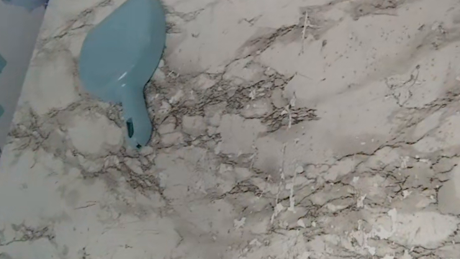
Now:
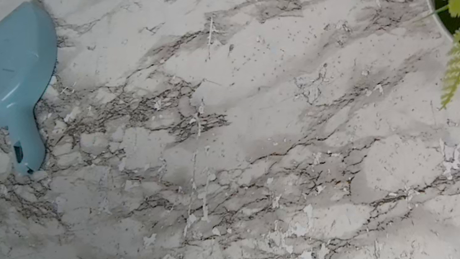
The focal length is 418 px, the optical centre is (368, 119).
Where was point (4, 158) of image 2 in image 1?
[118, 131]
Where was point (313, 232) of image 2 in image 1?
[397, 237]
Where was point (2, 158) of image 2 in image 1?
[116, 131]
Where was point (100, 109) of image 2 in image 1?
[201, 94]
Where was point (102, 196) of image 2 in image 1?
[199, 176]
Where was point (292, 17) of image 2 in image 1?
[386, 16]
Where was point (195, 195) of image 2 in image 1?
[283, 185]
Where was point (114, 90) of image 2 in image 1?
[214, 77]
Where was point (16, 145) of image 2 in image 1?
[128, 120]
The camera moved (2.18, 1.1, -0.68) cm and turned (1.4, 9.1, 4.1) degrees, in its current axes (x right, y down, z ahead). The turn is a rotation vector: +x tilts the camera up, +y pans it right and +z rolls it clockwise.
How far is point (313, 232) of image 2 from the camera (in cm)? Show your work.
In image 1: (397, 237)
Lens distortion: small, but non-square pixels can throw off triangulation
Depth by eye ~ 35.2 cm
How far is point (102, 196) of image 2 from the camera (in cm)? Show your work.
In image 1: (199, 176)
Lens distortion: small, but non-square pixels can throw off triangulation
Depth by eye ~ 42.3 cm
